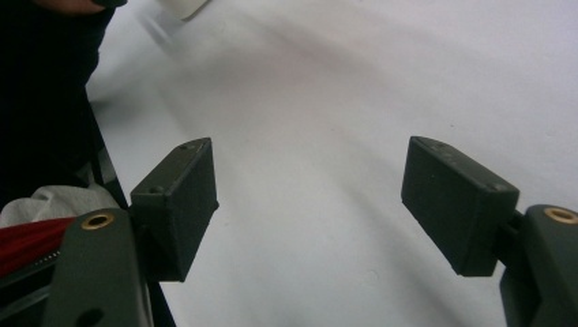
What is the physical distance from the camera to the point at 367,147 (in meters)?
0.175

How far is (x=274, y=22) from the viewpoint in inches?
10.88

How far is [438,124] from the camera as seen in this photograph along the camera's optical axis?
16.3cm

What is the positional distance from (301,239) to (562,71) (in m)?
0.159

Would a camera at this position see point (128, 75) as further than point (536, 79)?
Yes

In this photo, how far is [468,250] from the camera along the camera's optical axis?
0.073m

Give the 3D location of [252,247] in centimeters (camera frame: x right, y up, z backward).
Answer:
(-2.1, -5.0, -17.5)

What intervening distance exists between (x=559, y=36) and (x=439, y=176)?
0.147 metres

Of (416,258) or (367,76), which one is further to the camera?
(367,76)

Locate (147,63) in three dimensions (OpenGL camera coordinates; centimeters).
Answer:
(-16.3, 11.6, -34.3)

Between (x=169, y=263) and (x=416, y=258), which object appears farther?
(x=416, y=258)

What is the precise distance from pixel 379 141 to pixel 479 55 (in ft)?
0.255

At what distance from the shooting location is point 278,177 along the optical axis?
0.626 feet

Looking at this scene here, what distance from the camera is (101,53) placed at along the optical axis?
1.357 ft

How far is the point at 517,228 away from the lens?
2.71 inches

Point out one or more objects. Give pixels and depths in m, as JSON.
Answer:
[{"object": "bare white sheet", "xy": [327, 102], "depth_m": 0.204}]

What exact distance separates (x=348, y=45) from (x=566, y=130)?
0.460 feet

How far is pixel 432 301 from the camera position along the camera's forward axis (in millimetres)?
126
